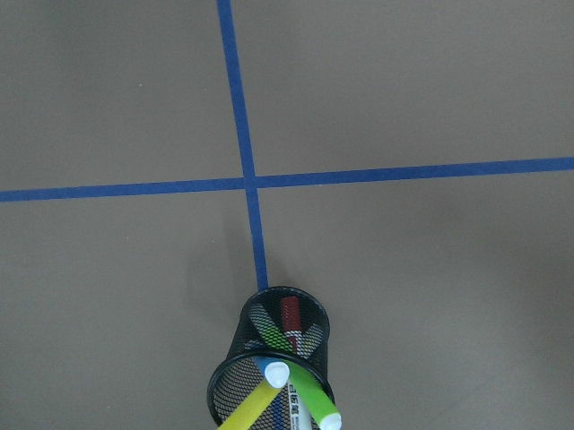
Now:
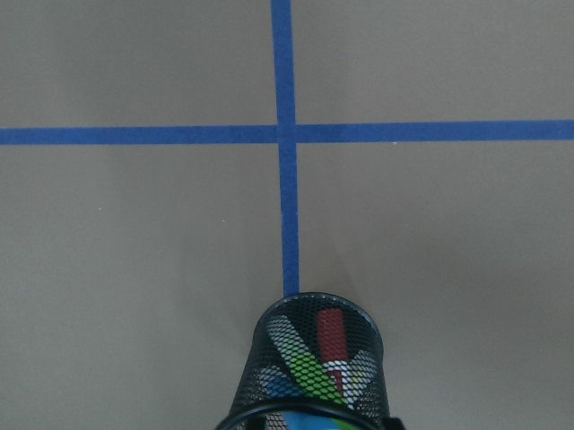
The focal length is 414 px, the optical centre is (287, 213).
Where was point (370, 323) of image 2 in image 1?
[318, 305]
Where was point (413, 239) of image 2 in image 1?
[340, 247]
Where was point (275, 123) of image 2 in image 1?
[242, 176]
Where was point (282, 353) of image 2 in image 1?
[258, 326]
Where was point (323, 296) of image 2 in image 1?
[284, 289]
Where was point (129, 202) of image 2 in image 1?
[147, 232]
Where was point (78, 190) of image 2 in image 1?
[111, 226]
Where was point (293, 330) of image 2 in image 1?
[265, 312]
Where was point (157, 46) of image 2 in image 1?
[160, 131]
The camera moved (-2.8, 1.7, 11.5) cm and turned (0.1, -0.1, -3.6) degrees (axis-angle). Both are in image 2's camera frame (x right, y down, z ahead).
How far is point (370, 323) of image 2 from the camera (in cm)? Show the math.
In image 1: (318, 305)
Lens distortion: small
Corrected for the turn = (318, 305) rotated by (-0.1, 0.1, 3.6) degrees = (313, 308)
Shift in x = 313 - 370 = -57 px
Pixels from centre = 313 - 287 = 26 px
Depth = (focal length * move right - pixels from centre * move ahead) / shift = (414 * (-2.8) - 26 * 11.5) / (-57) = (-1159.2 - 299) / (-57) = -1458.2 / (-57) = 25.6 cm
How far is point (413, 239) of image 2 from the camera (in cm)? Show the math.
In image 1: (340, 247)
Lens distortion: small
Corrected for the turn = (340, 247) rotated by (-0.1, 0.1, 3.6) degrees = (338, 251)
Shift in x = 338 - 413 = -75 px
Pixels from centre = 338 - 287 = 51 px
Depth = (focal length * move right - pixels from centre * move ahead) / shift = (414 * (-2.8) - 51 * 11.5) / (-75) = (-1159.2 - 586.5) / (-75) = -1745.7 / (-75) = 23.3 cm
